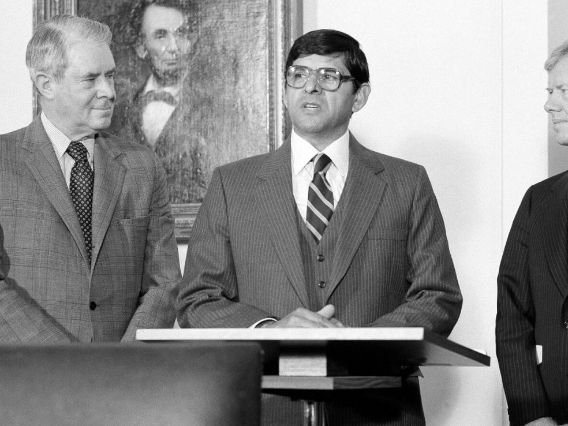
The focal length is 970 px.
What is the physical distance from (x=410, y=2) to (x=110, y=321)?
1.83 meters

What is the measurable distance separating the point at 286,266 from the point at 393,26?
1.72 metres

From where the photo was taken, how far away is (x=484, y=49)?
384cm

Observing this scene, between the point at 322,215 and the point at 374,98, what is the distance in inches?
54.6

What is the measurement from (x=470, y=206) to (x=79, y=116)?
1.57m

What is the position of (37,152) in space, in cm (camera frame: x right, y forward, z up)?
(-79, 314, 19)

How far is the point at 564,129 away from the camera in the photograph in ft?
9.74

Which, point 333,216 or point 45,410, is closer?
point 45,410

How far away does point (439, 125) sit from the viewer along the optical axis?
12.7ft

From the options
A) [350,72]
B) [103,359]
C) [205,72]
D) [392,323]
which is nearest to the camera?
[103,359]

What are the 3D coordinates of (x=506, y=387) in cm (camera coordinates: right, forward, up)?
(66, 286, -52)

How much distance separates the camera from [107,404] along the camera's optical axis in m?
1.32

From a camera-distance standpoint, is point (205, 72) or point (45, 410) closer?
point (45, 410)

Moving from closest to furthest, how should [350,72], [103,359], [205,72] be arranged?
[103,359] < [350,72] < [205,72]

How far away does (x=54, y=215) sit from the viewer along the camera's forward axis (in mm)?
3084

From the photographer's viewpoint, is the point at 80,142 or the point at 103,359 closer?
the point at 103,359

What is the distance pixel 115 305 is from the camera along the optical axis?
3103 mm

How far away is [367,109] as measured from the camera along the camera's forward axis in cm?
397

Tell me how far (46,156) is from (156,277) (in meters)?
0.53

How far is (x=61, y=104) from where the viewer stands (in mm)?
3204

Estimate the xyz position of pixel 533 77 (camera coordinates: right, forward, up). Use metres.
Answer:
(0.97, 3.73, 0.53)

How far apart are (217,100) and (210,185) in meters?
1.31

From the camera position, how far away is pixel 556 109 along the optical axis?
117 inches
